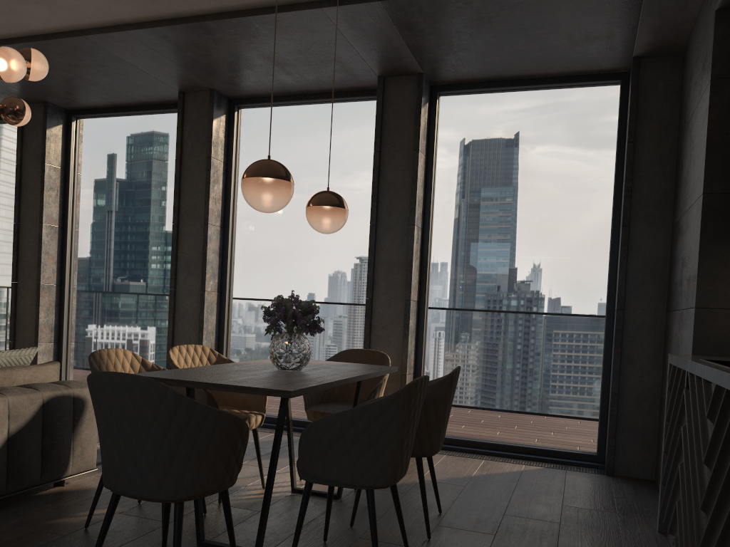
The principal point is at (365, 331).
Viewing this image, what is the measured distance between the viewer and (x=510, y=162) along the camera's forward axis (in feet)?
16.6

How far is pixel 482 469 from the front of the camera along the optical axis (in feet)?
14.9

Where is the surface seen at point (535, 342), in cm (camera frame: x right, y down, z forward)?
(136, 9, 501)

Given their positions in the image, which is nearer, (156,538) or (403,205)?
(156,538)

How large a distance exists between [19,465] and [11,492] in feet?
0.47

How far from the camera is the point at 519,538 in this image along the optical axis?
314cm

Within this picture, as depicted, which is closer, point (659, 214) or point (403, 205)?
point (659, 214)

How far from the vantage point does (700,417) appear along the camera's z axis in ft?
7.93

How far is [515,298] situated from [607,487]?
1.62 m

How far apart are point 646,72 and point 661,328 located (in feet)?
6.00

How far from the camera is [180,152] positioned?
5730mm

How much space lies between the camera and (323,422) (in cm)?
244

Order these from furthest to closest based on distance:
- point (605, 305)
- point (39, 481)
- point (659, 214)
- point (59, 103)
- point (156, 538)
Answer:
point (59, 103), point (605, 305), point (659, 214), point (39, 481), point (156, 538)

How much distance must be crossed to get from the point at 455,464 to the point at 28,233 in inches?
190

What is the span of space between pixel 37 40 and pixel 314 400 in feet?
11.4

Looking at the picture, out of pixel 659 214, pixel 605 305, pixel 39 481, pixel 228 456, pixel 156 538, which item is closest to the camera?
pixel 228 456

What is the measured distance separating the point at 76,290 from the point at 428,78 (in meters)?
4.10

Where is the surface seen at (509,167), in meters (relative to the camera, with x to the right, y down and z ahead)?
(1.16, -1.32, 5.06)

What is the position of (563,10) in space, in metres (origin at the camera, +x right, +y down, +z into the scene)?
(1.22, -1.98, 3.87)

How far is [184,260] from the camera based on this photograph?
576 cm

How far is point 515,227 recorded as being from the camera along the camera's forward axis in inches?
199

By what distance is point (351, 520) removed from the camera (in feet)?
10.4

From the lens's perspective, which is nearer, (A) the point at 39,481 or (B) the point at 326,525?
(B) the point at 326,525
